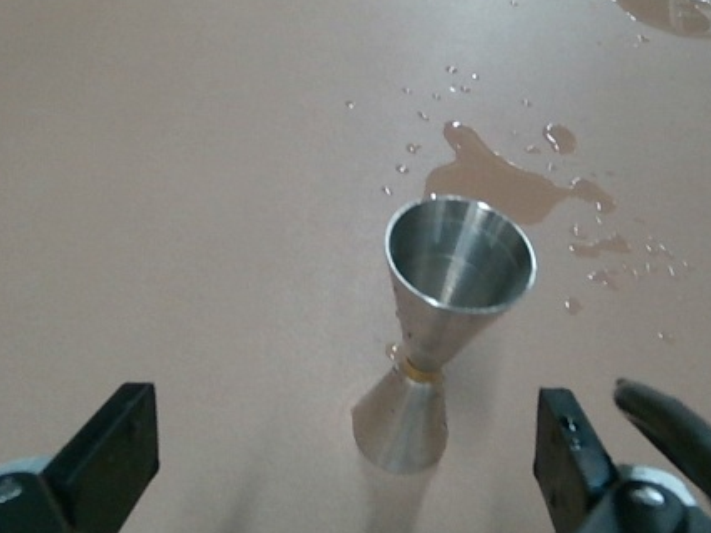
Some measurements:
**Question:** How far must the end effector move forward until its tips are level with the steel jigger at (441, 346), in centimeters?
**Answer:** Approx. 4.7cm

